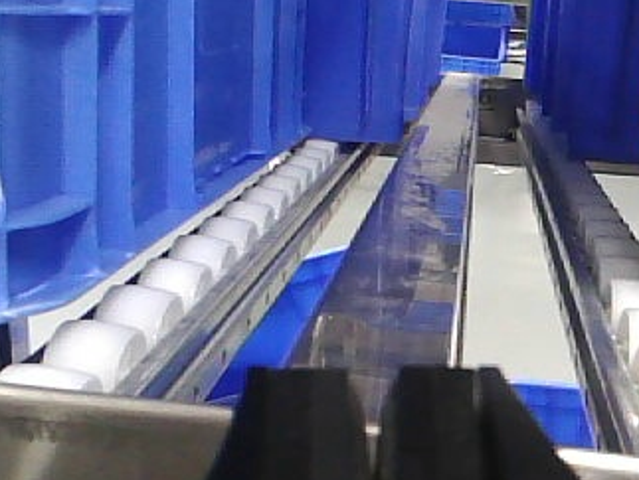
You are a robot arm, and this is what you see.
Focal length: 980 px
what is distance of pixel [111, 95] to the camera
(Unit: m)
The camera is 0.308 m from pixel [111, 95].
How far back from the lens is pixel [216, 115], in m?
Approximately 0.441 m.
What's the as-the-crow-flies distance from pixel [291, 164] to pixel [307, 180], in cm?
I get 1.4 cm.
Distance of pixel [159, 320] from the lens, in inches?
It's roughly 13.0 in from the lens.
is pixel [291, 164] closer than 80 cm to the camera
yes
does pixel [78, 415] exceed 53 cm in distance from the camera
no
